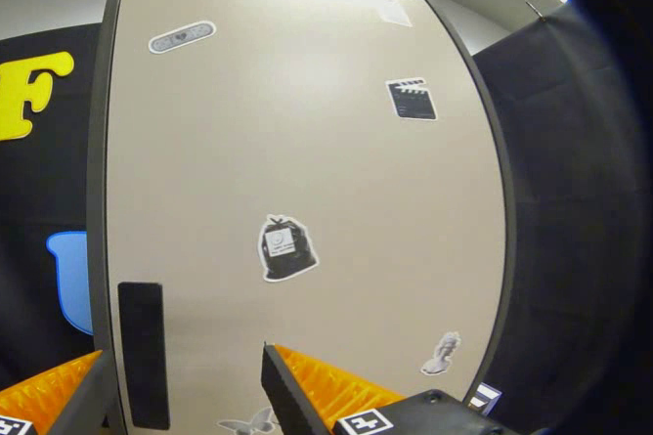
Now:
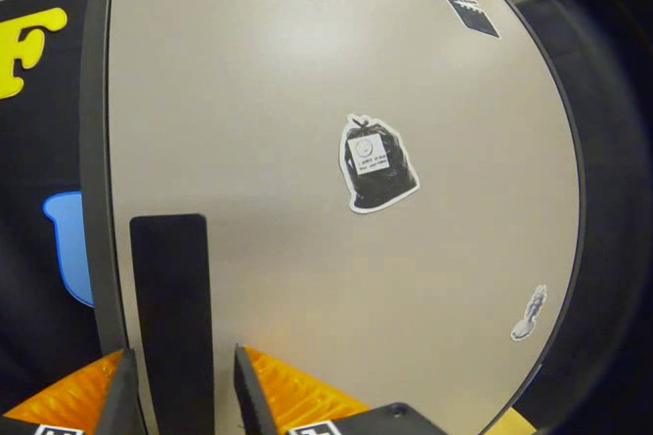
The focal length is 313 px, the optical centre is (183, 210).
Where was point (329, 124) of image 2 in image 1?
[257, 217]
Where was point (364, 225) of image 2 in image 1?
[273, 290]
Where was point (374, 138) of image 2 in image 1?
[285, 231]
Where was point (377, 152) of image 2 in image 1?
[286, 240]
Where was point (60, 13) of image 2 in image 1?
[67, 57]
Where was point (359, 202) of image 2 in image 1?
[270, 275]
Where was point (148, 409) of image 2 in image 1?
[127, 404]
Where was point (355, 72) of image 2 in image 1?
[279, 181]
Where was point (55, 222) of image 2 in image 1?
[56, 258]
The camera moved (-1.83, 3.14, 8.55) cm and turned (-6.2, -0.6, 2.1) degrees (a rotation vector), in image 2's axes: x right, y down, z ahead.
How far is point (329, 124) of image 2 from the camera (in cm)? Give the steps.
In image 1: (257, 217)
Lens distortion: too large to triangulate
Depth ≈ 13.7 cm
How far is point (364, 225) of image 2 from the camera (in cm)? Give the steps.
In image 1: (273, 290)
Lens distortion: too large to triangulate
Depth ≈ 13.6 cm
